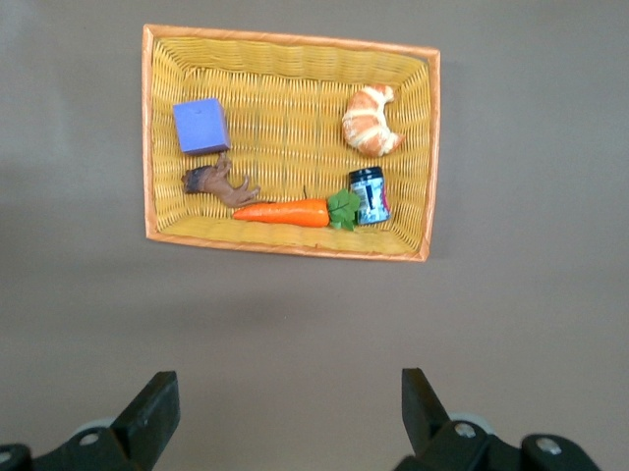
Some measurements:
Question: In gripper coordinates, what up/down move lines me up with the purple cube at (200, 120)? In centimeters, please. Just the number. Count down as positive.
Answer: -17.6

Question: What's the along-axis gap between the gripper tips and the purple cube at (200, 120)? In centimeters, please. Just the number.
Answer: 36.8

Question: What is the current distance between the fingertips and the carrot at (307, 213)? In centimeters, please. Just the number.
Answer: 39.9

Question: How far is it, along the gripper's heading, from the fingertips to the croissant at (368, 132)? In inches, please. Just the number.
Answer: 15.1

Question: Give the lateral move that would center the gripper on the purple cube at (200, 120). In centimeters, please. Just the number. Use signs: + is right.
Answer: -14.2

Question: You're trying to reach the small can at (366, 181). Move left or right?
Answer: right

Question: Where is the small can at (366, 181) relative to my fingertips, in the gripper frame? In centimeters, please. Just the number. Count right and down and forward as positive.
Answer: [8.4, -9.5, 38.3]

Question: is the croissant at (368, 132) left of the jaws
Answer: no

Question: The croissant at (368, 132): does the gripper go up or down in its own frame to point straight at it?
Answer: up

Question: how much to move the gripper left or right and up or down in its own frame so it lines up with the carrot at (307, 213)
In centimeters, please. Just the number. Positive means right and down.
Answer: [0.1, -4.9]

